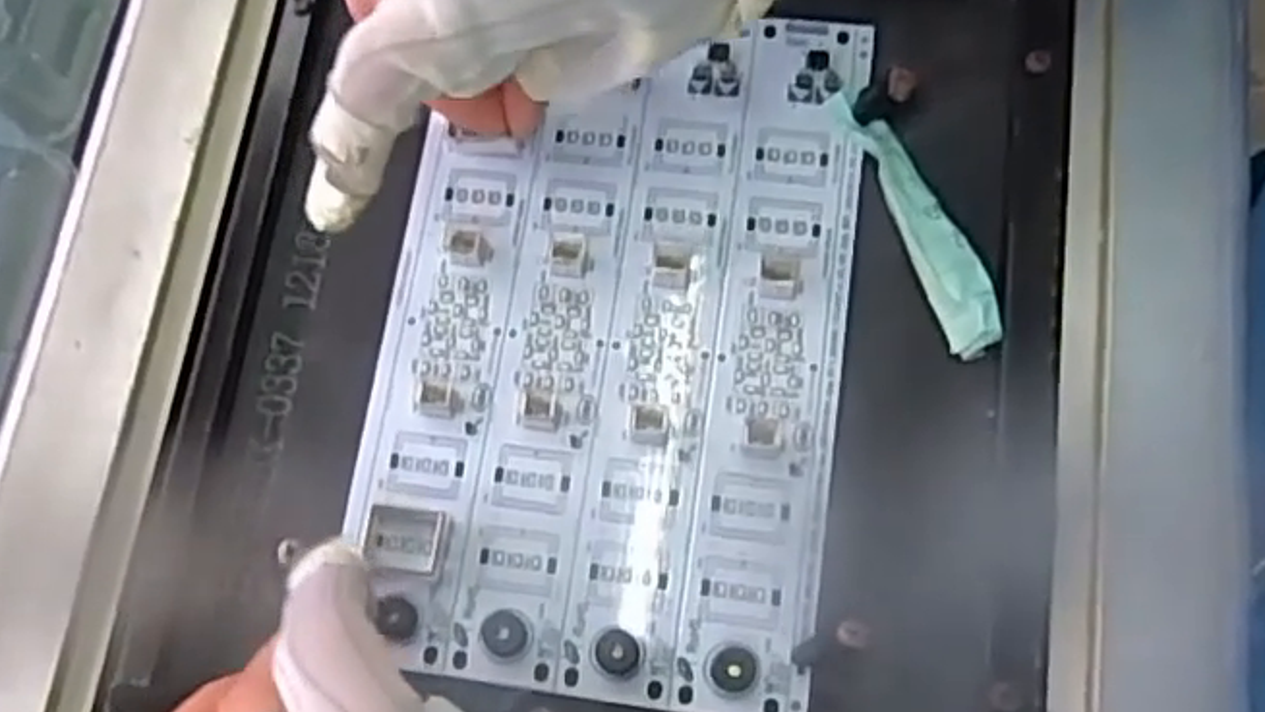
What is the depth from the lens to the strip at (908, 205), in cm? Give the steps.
Edge pixels: (840, 88), (979, 355)
True size parallel to the image plane ≈ 8.5 cm
Apparent size = sqrt((979 - 840)^2 + (355 - 88)^2) = 301 px
Focal length ≈ 1110 px
Depth = focal length * true size / apparent size = 1110 * 8.5 / 301 = 31.3 cm
